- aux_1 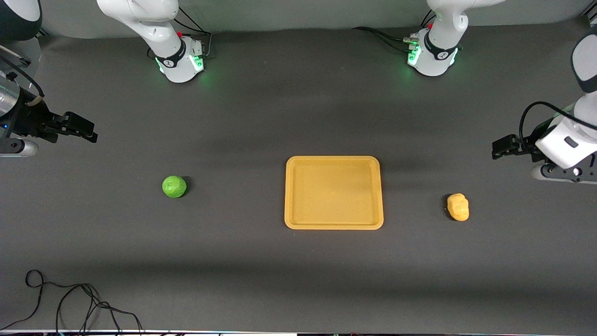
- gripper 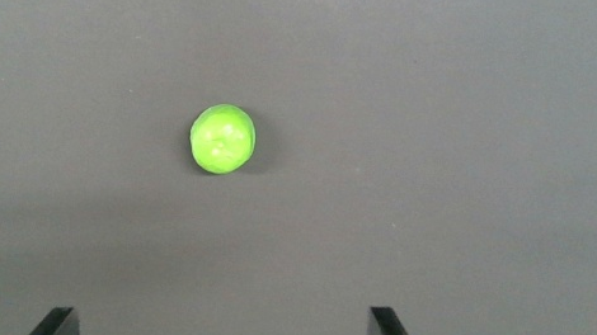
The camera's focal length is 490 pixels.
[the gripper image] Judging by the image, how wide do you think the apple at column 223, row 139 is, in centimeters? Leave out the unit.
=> 7.3
